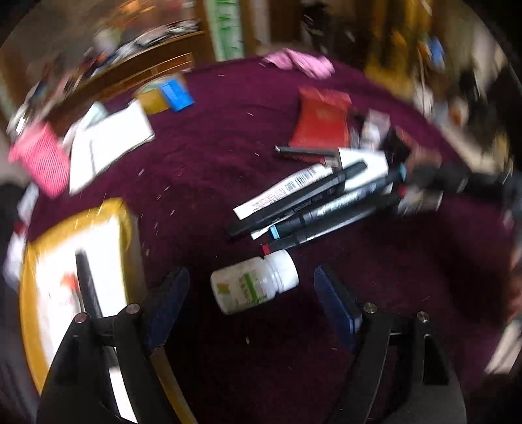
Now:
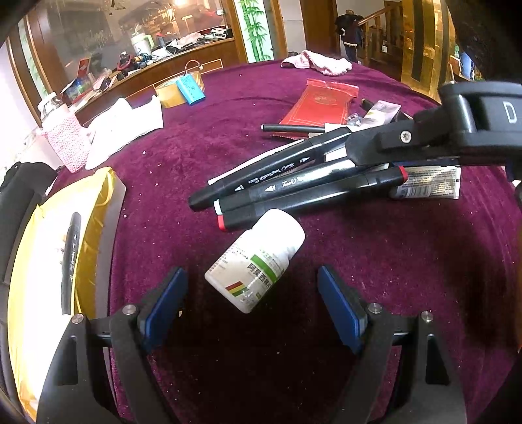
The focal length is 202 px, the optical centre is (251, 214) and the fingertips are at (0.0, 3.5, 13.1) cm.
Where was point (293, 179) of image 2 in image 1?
[323, 209]
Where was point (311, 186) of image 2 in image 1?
[336, 213]
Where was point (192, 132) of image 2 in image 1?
[194, 148]
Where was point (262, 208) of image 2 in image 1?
[303, 236]
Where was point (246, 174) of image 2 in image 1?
[283, 207]
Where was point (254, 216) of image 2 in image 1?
[298, 243]
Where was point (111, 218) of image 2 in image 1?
[135, 260]
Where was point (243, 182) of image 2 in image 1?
[280, 214]
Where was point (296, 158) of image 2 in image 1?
[325, 190]
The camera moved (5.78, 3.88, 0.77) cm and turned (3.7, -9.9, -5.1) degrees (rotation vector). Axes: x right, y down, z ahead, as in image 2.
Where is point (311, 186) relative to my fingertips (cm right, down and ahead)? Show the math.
Same point in image 1: (336, 213)
Lens distortion: too large to triangulate
Estimated depth ≈ 13.7 cm
Right of the camera ≈ 4.2 cm
Down from the camera ≈ -2.0 cm
Offset = (right, down, depth) - fingertips = (4.2, -2.0, 13.7) - (0.0, 3.5, 13.1) = (4.2, -5.5, 0.6) cm
Between the fingers? no
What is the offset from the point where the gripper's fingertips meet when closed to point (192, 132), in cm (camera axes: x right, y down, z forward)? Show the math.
Same point in image 1: (194, 148)
Lens distortion: small
With the camera's turn undone = (194, 148) rotated by (-3.7, 9.9, 5.1) degrees = (236, 161)
Disparity in x = 236 - 192 = 44 px
Pixels from centre = 236 - 251 = -15 px
Depth = (focal length × move right - pixels from centre × move ahead) / disparity = (202 × 5.78 - (-15) × 0.77) / 44 = (1167.56 - (-11.55)) / 44 = 1179.11 / 44 = 26.8 cm
Right of the camera ≈ -8.6 cm
Down from the camera ≈ -11.9 cm
Offset = (right, down, depth) - fingertips = (-8.6, -11.9, 26.8) - (0.0, 3.5, 13.1) = (-8.6, -15.4, 13.7) cm
Between the fingers? no
